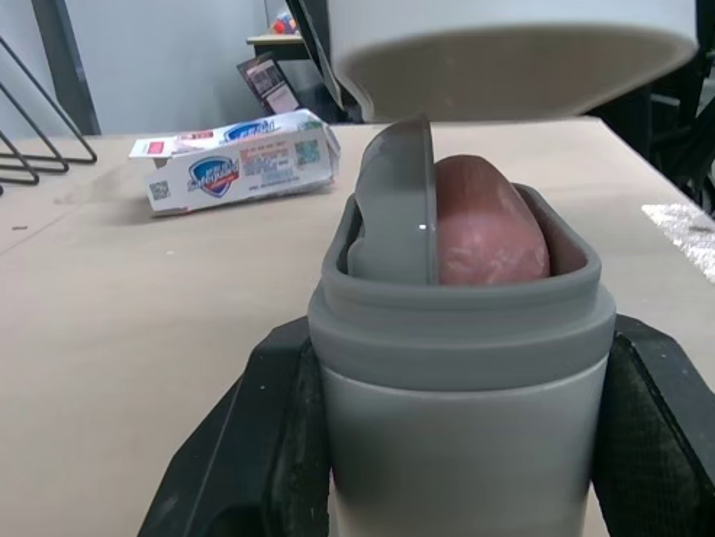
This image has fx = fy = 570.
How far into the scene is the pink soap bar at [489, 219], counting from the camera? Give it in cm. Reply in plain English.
The distance from the camera to the pink soap bar at [489, 219] is 7.5 cm.
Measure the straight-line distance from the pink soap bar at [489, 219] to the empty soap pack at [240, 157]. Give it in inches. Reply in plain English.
Straight-line distance, the pink soap bar at [489, 219] to the empty soap pack at [240, 157]: 11.9 in.
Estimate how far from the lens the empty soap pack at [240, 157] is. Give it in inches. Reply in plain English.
The range from the camera to the empty soap pack at [240, 157] is 13.5 in.
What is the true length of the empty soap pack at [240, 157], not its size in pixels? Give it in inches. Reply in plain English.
The longest side of the empty soap pack at [240, 157] is approximately 4.5 in.
